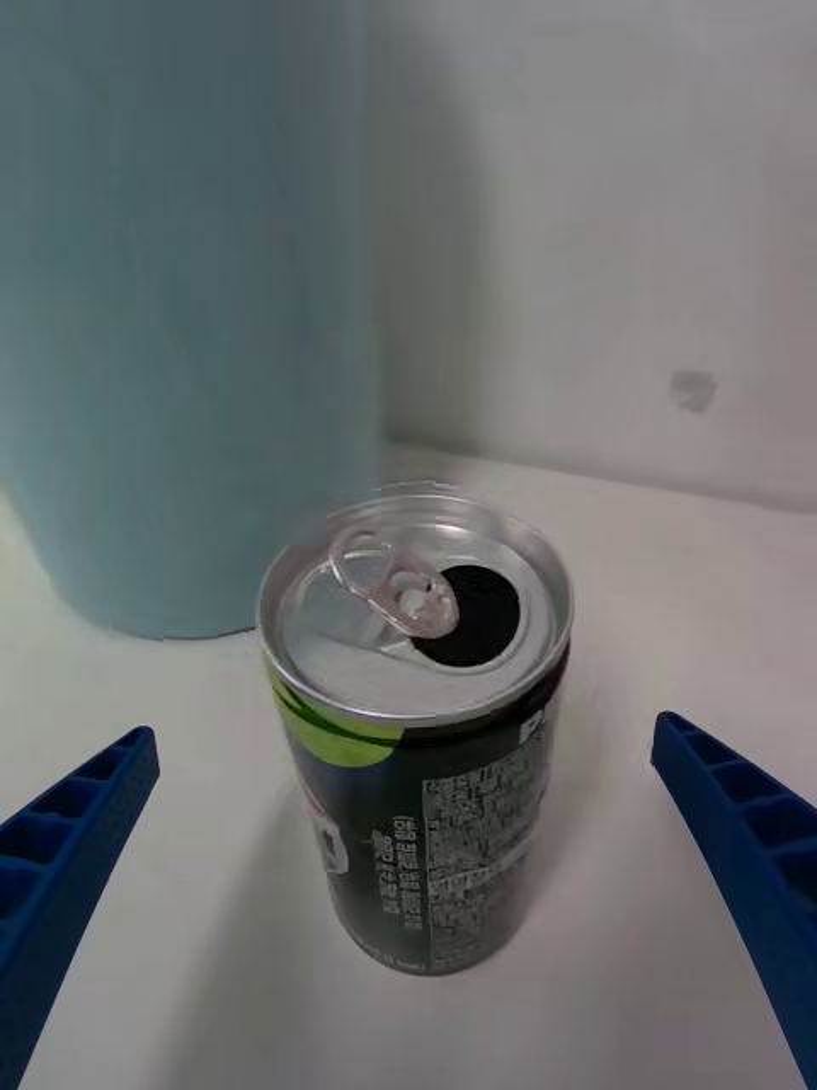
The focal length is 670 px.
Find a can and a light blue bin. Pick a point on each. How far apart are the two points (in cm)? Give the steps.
Can: at (417, 678), depth ~ 10.0 cm
Light blue bin: at (186, 338), depth ~ 17.7 cm
Difference across the image ~ 9.6 cm
Depth difference = 17.7 - 10.0 = 7.7 cm
Distance = sqrt(difference across the image**2 + depth difference**2) = sqrt(9.6**2 + 7.7**2) = 12.3 cm
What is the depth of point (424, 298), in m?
0.293
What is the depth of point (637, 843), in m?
0.180
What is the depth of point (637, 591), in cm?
25.4
